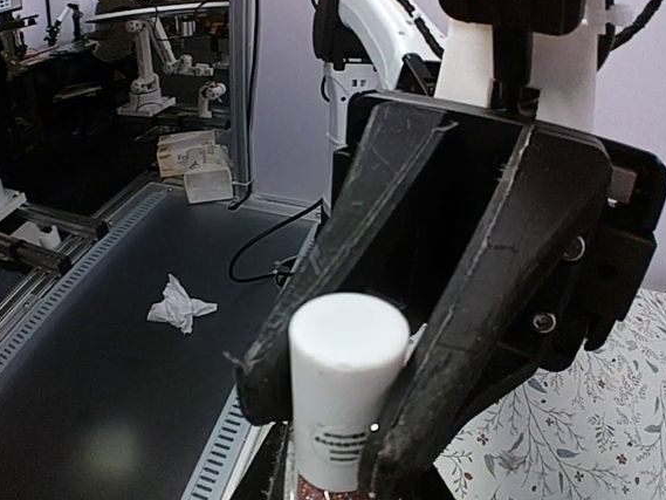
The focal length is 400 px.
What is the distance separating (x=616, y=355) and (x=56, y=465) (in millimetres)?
807

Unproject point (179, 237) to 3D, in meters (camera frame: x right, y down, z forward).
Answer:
(-0.280, -0.022, 0.692)

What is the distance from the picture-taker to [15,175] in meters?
2.361

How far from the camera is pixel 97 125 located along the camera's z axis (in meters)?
2.894

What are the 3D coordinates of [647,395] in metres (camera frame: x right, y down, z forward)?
(0.489, 0.232, 0.459)

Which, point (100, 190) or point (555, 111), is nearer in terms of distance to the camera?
point (555, 111)

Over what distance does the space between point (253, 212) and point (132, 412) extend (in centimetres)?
45.7

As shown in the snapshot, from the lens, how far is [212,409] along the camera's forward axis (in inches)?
17.20

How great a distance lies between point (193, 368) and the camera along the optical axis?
18.95 inches

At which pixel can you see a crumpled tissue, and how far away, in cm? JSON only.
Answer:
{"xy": [182, 305], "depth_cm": 52.9}

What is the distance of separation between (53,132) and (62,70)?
538mm

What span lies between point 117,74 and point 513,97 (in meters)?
3.505

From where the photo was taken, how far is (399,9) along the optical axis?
287mm

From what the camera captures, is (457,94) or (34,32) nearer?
(457,94)

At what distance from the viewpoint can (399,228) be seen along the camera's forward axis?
0.079 metres

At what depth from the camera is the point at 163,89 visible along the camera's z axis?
1.193 meters

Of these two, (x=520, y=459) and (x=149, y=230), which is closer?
(x=520, y=459)

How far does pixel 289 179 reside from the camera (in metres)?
0.782

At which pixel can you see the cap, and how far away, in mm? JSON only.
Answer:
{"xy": [348, 384], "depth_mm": 50}
